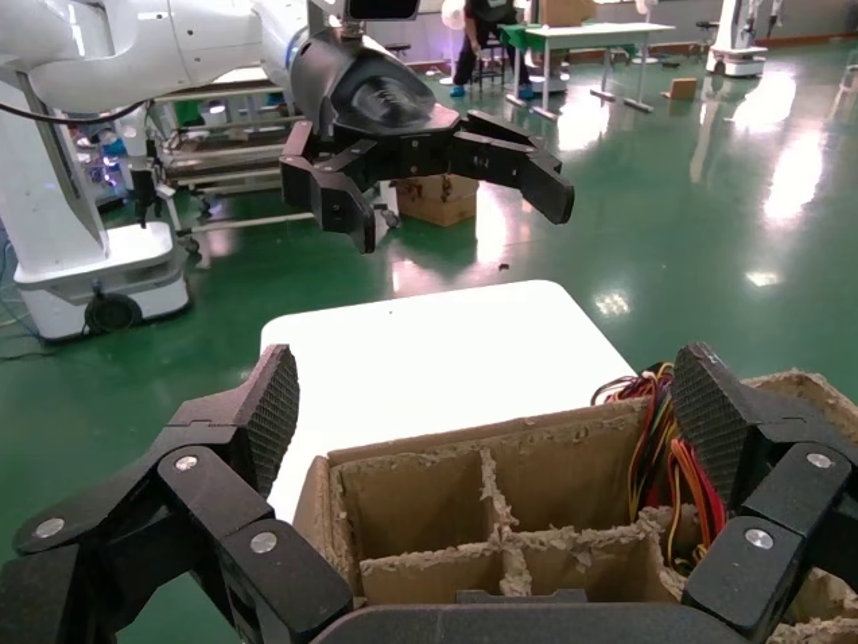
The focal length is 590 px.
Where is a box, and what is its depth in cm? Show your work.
Location: (438, 196)
Edges: (397, 205), (476, 196)
Size in the image = sqrt((476 - 397)^2 + (205 - 196)^2) = 80 px
Actual size ≈ 46.5 cm
Depth = focal length * actual size / size in the image = 590 * 46.5 / 80 = 342.9 cm
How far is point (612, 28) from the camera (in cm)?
518.4
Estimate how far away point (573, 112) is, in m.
5.19
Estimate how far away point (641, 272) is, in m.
2.78
